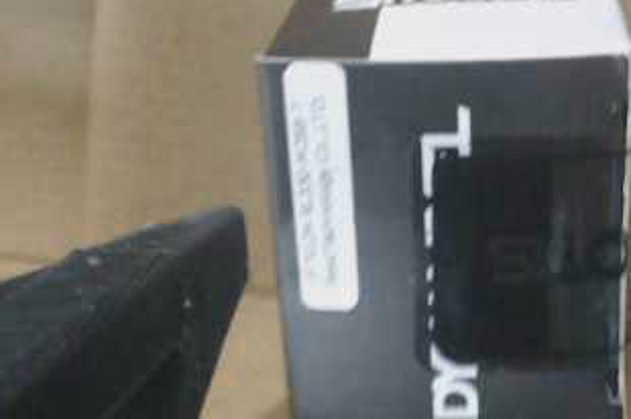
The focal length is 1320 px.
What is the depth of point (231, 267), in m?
0.148
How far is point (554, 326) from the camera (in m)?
0.176
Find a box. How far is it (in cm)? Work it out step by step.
Pixel: (446, 98)
Endpoints: (271, 203), (627, 203)
Apparent size = 627 - 271 = 356 px
Real size ≈ 4.6 cm
Depth = focal length × real size / apparent size = 1320 × 4.6 / 356 = 17.1 cm
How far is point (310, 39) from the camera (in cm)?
17.2
